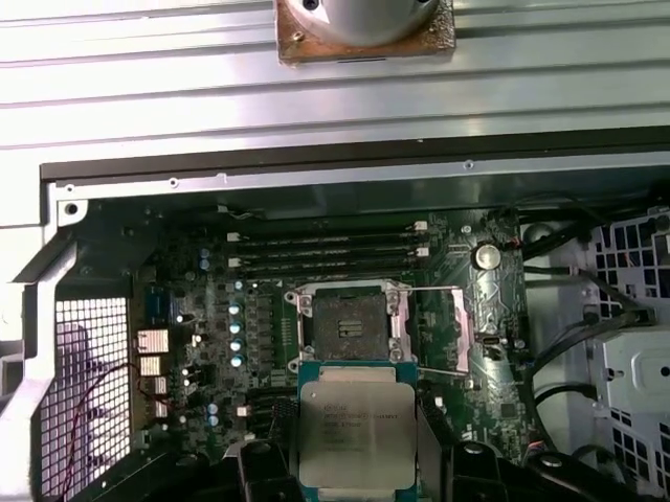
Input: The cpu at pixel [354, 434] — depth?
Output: 15.3cm
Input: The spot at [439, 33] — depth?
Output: 35.9cm
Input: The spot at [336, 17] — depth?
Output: 33.3cm
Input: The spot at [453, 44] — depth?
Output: 35.9cm
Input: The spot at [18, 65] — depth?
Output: 36.9cm
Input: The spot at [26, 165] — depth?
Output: 19.6cm
